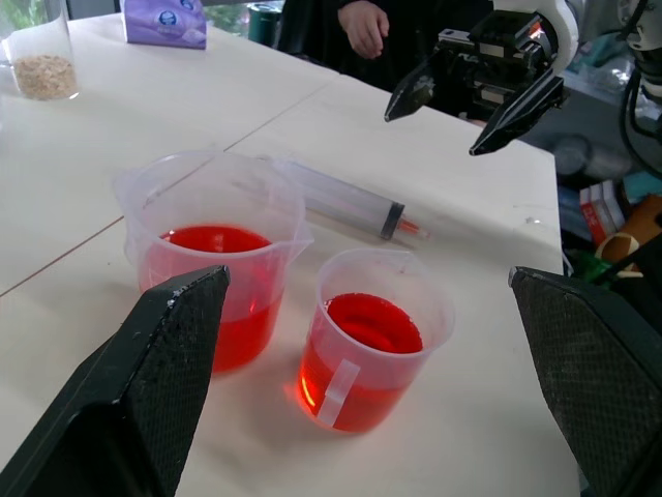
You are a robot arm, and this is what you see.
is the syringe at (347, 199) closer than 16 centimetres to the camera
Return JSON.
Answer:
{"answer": false}
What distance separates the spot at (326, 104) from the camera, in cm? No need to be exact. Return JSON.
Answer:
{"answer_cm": 60}
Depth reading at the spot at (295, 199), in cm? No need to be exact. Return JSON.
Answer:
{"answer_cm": 25}
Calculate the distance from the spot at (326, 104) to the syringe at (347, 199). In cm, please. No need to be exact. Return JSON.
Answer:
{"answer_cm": 26}
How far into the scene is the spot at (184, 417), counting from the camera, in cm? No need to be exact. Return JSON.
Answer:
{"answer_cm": 7}
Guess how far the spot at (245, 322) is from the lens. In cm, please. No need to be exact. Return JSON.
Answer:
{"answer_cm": 23}
